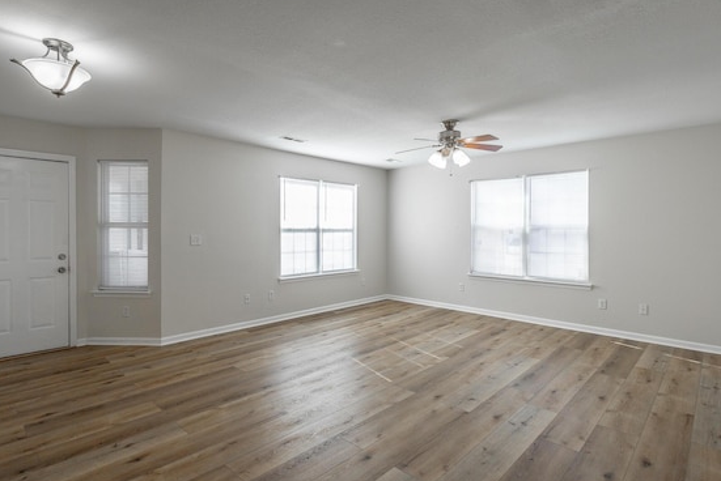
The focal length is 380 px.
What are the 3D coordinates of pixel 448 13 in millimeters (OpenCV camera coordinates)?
(480, -1255, 2147)

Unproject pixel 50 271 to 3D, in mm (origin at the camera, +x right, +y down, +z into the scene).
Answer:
(-3483, 345, 4149)

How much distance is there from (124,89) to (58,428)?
2.66 meters

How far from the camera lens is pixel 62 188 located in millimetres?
4205

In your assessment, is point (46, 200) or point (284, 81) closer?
point (284, 81)

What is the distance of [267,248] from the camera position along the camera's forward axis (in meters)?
5.47

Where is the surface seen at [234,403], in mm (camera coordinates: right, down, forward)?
(-983, 1268, 2941)

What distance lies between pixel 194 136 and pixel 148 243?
4.67 ft

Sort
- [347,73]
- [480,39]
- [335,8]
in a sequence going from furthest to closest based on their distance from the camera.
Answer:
[347,73], [480,39], [335,8]

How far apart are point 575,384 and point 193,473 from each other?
3.11 m

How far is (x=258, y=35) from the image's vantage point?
235 cm

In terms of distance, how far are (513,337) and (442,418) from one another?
8.09ft

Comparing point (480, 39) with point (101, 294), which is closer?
point (480, 39)

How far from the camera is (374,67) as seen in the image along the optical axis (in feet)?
9.29

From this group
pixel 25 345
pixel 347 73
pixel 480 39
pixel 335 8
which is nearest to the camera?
pixel 335 8

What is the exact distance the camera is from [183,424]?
2617 millimetres

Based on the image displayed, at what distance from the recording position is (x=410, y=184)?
7.07 metres

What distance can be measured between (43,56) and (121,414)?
258 cm

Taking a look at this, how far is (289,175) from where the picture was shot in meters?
5.74

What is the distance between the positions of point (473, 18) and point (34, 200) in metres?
4.66

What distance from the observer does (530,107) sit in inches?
149

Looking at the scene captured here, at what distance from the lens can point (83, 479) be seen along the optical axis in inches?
79.1
